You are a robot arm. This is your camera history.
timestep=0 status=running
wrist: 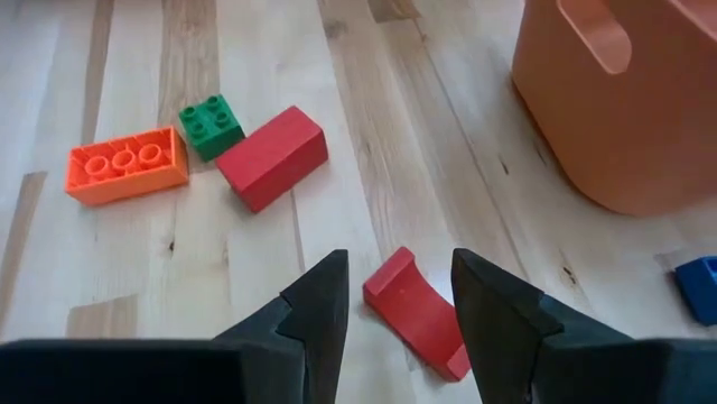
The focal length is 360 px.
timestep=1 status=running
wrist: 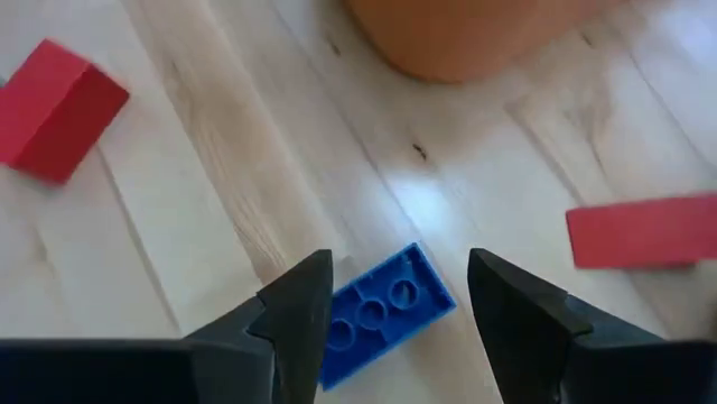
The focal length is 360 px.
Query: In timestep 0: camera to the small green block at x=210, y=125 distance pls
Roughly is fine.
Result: 23 cm.
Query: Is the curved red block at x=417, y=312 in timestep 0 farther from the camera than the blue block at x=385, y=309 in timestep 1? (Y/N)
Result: Y.
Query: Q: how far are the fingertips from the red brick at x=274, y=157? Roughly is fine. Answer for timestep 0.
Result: 13 cm.
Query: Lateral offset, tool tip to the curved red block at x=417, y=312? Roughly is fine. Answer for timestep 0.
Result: 2 cm right.
